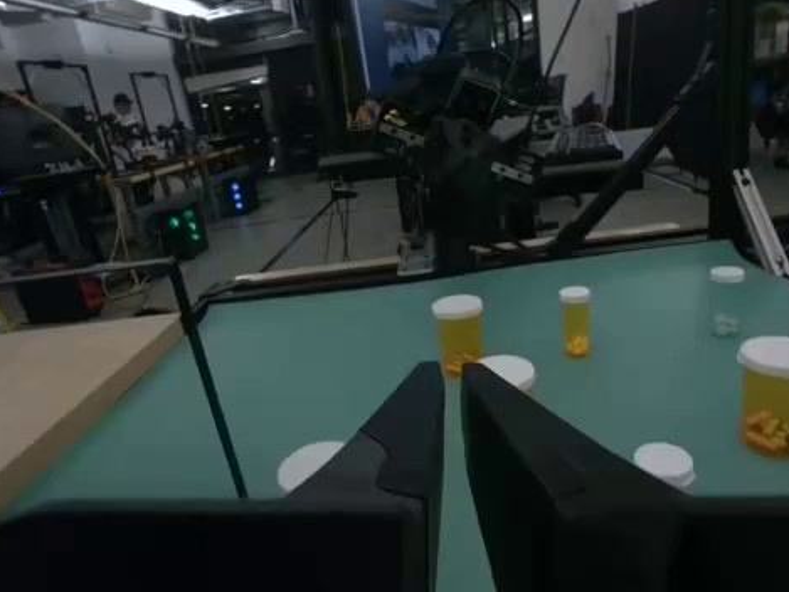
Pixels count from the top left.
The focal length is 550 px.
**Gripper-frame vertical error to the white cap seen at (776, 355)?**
down 9.2 cm

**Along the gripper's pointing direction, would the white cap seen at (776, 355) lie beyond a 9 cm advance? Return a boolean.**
true

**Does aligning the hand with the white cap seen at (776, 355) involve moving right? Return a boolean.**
true

